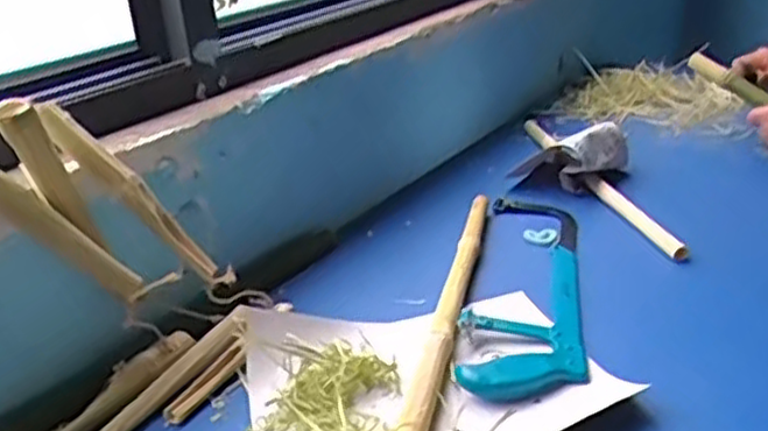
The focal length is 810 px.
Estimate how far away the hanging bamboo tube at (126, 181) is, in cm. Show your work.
Opposite edges: (36, 104), (218, 270)
Physical size ≈ 20.0 cm
Apparent size = sqrt((218 - 36)^2 + (270 - 104)^2) = 246 px
Depth = focal length * physical size / apparent size = 810 * 20.0 / 246 = 65.9 cm
